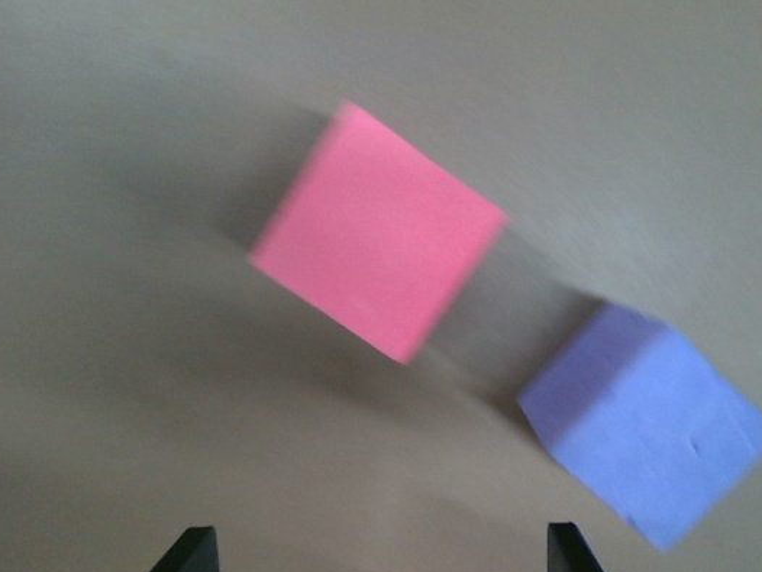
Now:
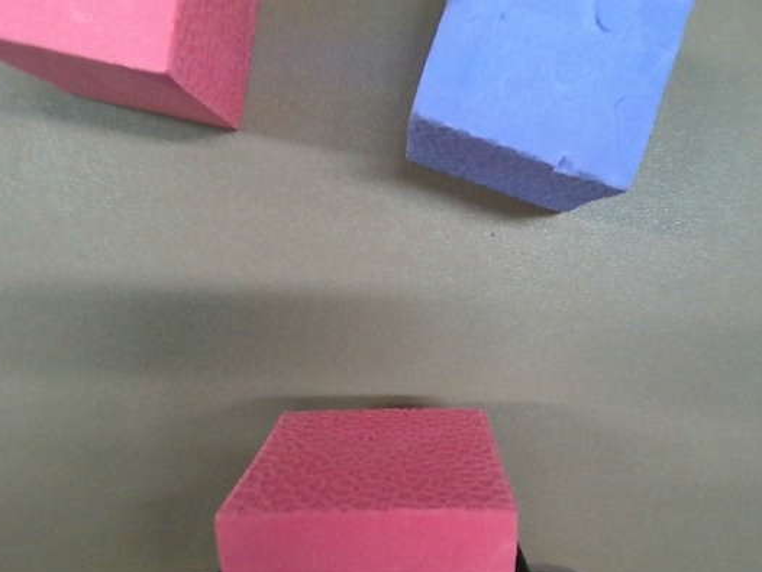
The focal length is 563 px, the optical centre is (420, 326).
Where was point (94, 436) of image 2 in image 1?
[210, 490]
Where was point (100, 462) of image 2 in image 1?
[206, 509]
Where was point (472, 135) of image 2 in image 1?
[580, 479]
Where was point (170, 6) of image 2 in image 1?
[423, 322]
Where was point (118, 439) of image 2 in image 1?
[226, 499]
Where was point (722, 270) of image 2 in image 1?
[700, 557]
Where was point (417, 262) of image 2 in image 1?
[493, 469]
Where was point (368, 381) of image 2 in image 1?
[421, 532]
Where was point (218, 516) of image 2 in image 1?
moved
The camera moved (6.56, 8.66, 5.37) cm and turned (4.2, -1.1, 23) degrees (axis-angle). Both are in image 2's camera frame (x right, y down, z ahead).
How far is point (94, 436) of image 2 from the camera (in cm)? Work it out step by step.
Match in image 1: (210, 490)
Lens distortion: small
With the camera's turn undone = (210, 490) rotated by (-4.2, 1.1, -23) degrees = (307, 603)
Disparity in x = 307 − 94 = 213 px
Pixels from centre = 307 − 420 = -113 px
Depth = (focal length × move right − pixels from centre × move ahead) ÷ disparity = (563 × 6.56 − (-113) × 5.37) ÷ 213 = (3693.28 − (-606.81)) ÷ 213 = 4300.09 ÷ 213 = 20.2 cm
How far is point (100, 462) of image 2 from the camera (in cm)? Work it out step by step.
Match in image 1: (206, 509)
Lens distortion: small
With the camera's turn undone = (206, 509) rotated by (-4.2, 1.1, -23) degrees = (310, 623)
Disparity in x = 310 − 100 = 210 px
Pixels from centre = 310 − 420 = -110 px
Depth = (focal length × move right − pixels from centre × move ahead) ÷ disparity = (563 × 6.56 − (-110) × 5.37) ÷ 210 = (3693.28 − (-590.7)) ÷ 210 = 4283.98 ÷ 210 = 20.4 cm
